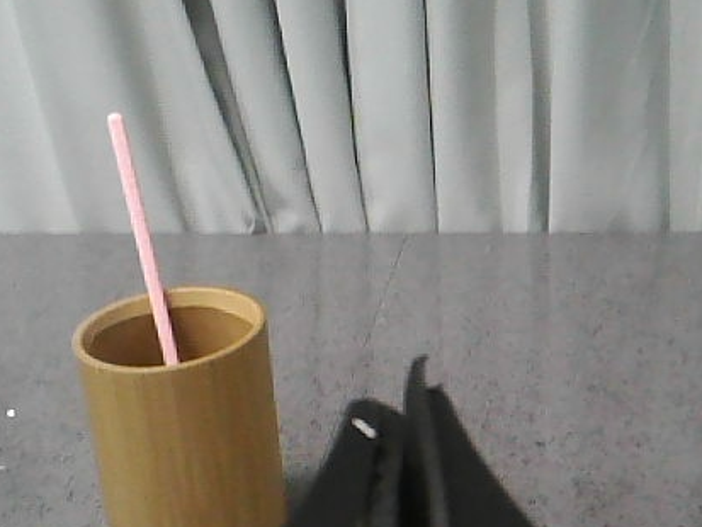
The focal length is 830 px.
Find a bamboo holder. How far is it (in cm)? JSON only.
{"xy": [181, 446], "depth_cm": 33.9}
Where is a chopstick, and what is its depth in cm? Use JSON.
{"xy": [143, 235], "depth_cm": 39.3}
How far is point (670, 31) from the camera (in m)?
0.761
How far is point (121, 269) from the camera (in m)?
0.784
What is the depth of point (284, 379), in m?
0.574
